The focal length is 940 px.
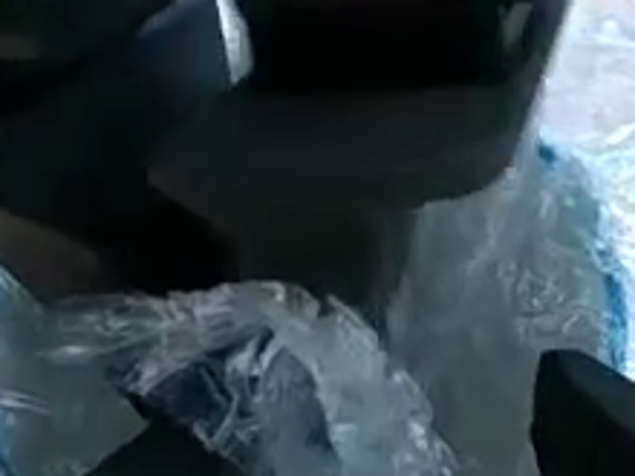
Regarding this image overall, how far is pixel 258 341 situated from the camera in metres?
0.095

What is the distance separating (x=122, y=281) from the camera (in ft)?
0.376

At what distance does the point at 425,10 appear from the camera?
8.3 centimetres

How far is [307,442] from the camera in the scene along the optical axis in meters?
0.093

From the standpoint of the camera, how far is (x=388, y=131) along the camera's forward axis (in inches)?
3.14

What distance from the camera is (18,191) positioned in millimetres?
102

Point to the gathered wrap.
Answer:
[275, 318]

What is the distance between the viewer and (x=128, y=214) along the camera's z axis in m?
0.114

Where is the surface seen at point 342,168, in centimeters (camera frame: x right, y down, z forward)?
(0.2, -0.6, 8.1)

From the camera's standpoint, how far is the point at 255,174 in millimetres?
85
